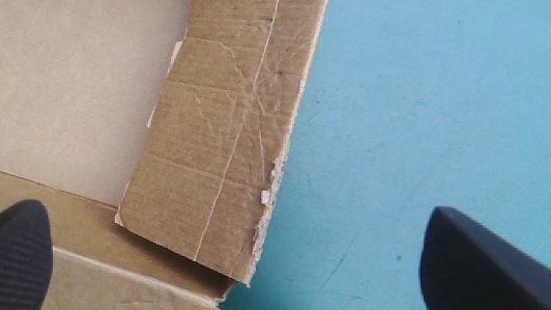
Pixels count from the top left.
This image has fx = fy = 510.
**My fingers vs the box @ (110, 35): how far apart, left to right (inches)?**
Left by 3.5 in

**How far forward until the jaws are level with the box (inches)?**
10.1 in

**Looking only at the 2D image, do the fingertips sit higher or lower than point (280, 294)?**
Higher

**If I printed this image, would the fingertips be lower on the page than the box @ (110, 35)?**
Yes

